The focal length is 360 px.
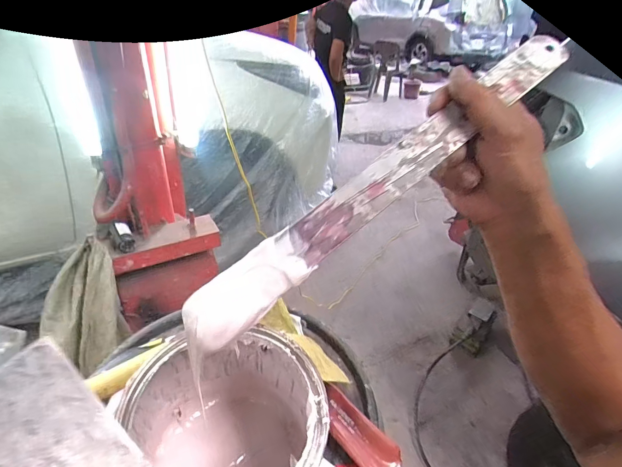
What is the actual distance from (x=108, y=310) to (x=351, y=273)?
1.565 metres

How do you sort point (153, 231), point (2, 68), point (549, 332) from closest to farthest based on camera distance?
1. point (549, 332)
2. point (153, 231)
3. point (2, 68)

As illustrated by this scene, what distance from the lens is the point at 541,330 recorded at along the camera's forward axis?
0.981ft

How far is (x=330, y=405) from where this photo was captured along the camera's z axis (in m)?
0.496

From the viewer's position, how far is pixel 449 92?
264 mm

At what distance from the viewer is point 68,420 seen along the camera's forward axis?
0.225 meters

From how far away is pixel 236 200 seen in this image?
150.9 cm

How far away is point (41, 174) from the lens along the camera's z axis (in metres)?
1.273

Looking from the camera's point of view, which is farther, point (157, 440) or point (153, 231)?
point (153, 231)

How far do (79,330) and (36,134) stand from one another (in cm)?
88.5

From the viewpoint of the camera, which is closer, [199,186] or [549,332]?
[549,332]

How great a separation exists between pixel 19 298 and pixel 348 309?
4.782ft

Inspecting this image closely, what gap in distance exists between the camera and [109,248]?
2.243 ft

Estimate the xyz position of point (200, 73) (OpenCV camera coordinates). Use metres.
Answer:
(-0.441, -0.637, 1.447)

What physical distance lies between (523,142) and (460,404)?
62.14 inches

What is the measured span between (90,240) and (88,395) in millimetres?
505

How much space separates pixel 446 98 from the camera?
0.265 metres

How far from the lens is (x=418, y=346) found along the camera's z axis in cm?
177.5

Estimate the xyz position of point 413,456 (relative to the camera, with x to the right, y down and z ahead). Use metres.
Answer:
(0.383, 0.833, 1.355)

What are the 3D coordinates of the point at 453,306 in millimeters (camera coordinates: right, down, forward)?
(692, 352, 1759)

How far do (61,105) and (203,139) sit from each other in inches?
18.06

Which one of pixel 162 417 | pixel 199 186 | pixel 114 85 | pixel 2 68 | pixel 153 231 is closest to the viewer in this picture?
pixel 162 417
